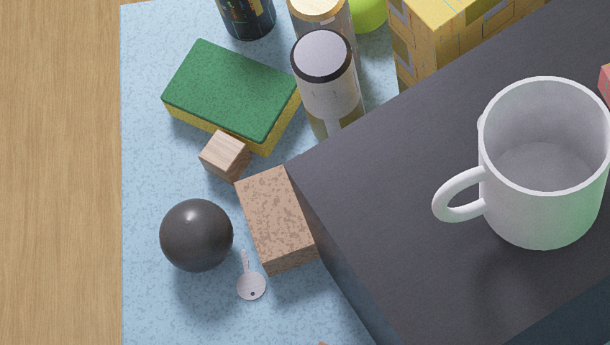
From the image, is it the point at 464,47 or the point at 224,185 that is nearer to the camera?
the point at 464,47

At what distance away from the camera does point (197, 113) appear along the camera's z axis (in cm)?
102.5

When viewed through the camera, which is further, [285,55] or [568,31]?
[285,55]

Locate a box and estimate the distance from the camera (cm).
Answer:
[275,221], 96.6 cm

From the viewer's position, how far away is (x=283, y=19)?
43.13 inches

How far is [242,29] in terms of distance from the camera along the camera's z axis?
41.92 inches

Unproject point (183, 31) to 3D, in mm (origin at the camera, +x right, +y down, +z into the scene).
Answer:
(-123, -144, 1108)

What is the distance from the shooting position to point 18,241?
2.09 m

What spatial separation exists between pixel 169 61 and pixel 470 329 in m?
0.50

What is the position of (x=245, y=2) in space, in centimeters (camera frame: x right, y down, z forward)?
(-5.6, -16.0, 102.5)

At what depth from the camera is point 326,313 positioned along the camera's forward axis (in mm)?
962

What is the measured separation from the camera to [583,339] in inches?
33.35

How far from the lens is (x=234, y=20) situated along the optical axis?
3.453ft

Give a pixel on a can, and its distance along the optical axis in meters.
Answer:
(326, 81), 0.909 meters

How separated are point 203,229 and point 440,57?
0.848 feet

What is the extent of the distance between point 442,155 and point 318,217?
98 millimetres

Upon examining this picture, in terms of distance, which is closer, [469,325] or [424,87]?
[469,325]

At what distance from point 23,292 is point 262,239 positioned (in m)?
1.20

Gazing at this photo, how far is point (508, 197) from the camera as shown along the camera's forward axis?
0.67m
